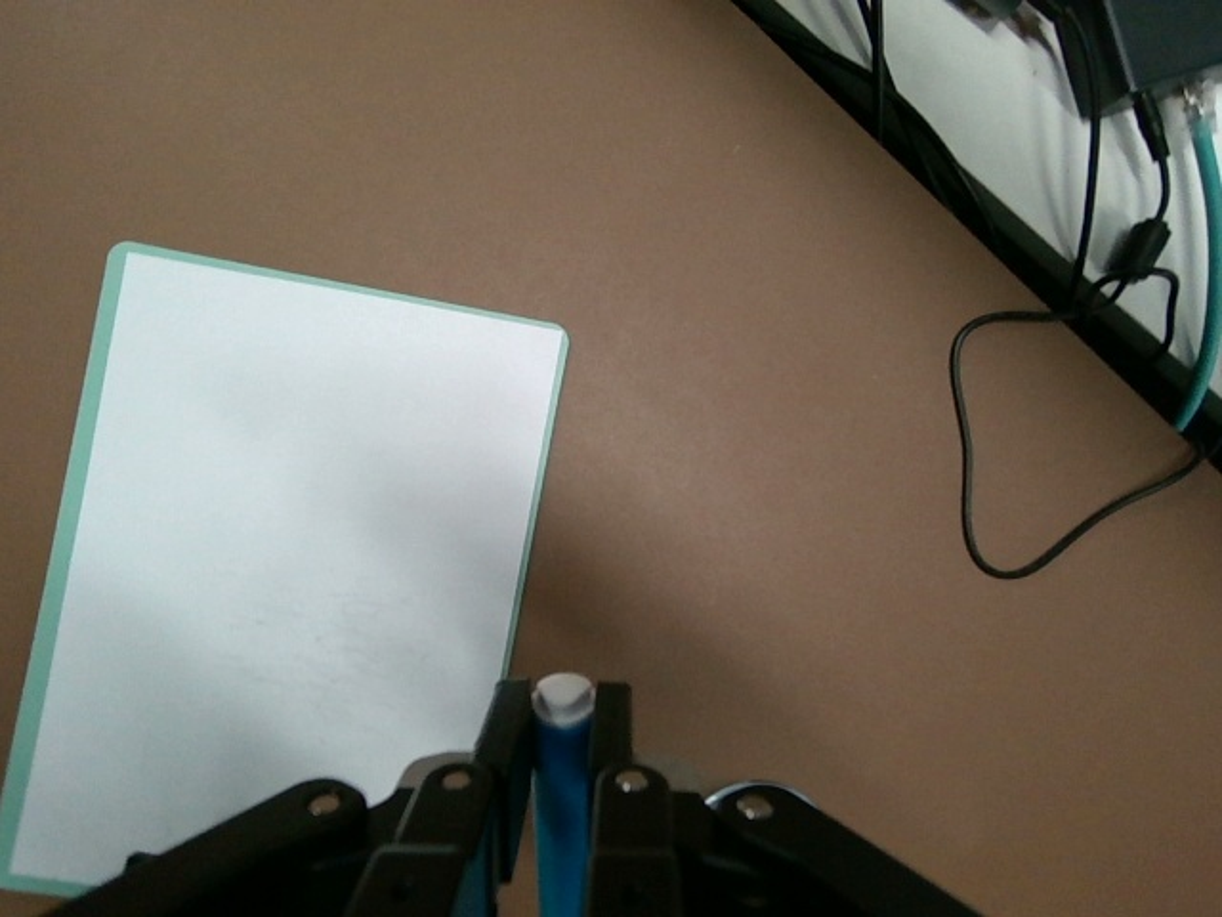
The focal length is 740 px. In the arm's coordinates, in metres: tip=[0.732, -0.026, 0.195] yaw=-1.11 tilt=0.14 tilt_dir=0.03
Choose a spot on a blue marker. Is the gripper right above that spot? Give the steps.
Blue marker: pixel (564, 772)
Where the gripper would land: (567, 730)
Offset right in the image ≈ 0.000 m
Offset up in the image ≈ -0.003 m
Image right, in the arm's axes = (cos(yaw), sin(yaw)) = (cos(-1.11), sin(-1.11)) = (0.445, -0.896)
Image up, in the arm's axes = (-sin(yaw), cos(yaw)) = (0.896, 0.445)
Move = offset right * image right + offset up * image up = 0.000 * (0.445, -0.896) + (-0.003) * (0.896, 0.445) = (-0.003, -0.001) m
Goal = tip + move = (0.732, -0.026) + (-0.003, -0.001) = (0.729, -0.027) m
Distance to move = sqrt((-0.003)^2 + (-0.001)^2) = 0.003 m
Lined up (within 0.02 m)? 0.003 < 0.02, so yes
